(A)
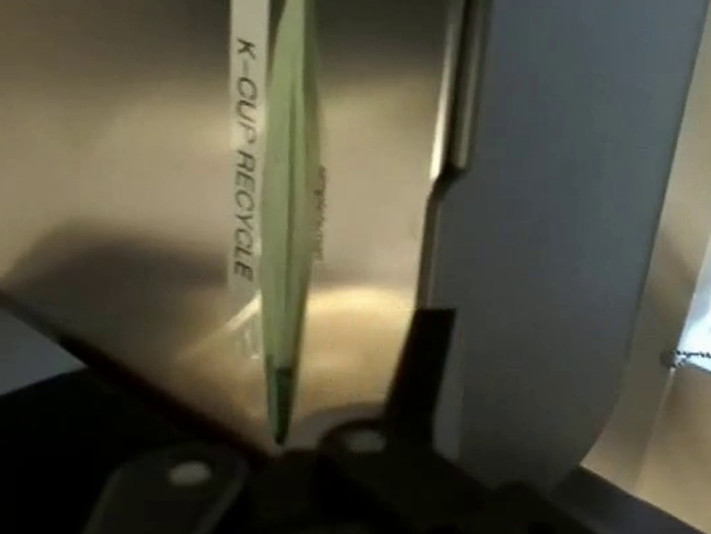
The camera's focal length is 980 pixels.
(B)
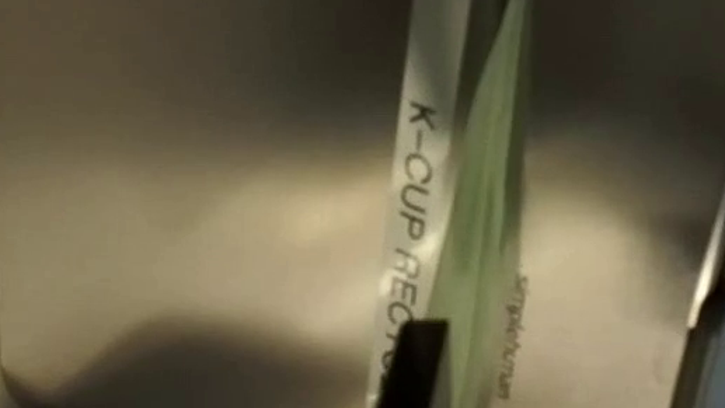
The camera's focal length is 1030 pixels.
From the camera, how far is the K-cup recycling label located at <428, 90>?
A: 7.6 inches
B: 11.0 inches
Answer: A
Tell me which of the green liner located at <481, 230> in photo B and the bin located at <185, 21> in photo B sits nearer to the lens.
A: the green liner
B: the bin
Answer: A
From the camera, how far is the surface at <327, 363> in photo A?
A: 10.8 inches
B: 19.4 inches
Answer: A
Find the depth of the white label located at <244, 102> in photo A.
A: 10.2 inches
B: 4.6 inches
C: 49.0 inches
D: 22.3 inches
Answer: A
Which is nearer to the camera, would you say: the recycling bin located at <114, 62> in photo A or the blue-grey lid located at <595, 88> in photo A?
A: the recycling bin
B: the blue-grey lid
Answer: B
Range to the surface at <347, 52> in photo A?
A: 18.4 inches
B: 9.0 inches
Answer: B
